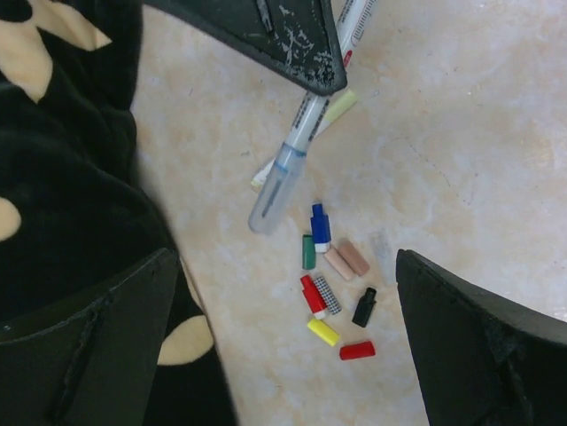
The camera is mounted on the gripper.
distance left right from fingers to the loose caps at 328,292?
3.8cm right.

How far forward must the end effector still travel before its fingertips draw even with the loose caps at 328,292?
About 8.5cm.

